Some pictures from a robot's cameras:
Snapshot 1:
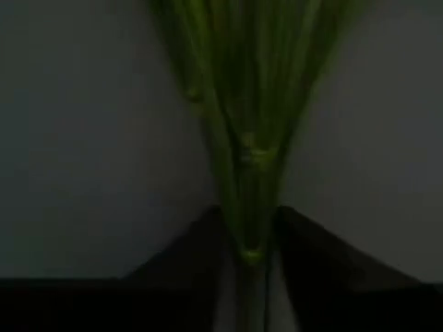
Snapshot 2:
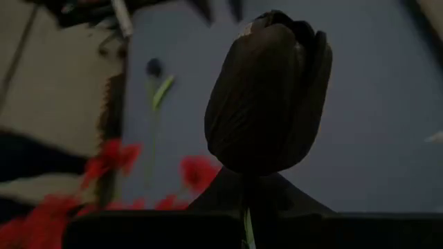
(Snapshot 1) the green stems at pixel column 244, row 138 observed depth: 10 centimeters
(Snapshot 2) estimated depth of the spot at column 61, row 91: 185 centimeters
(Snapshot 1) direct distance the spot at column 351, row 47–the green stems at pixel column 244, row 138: 5 centimeters
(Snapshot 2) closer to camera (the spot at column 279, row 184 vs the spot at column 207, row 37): The spot at column 279, row 184
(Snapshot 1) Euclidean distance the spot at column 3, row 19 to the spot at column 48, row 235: 8 centimeters
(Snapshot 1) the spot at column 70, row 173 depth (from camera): 11 centimeters
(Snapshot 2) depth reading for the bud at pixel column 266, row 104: 7 centimeters
